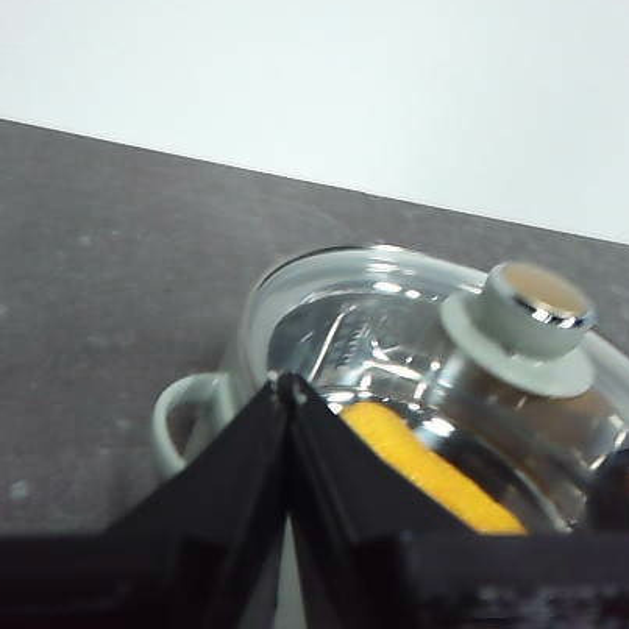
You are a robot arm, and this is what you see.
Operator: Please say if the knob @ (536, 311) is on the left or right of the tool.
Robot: Right
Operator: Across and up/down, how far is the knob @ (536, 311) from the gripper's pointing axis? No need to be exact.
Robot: 10 centimetres to the right, then 5 centimetres down
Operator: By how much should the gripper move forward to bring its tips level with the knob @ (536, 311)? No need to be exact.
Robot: 14 centimetres
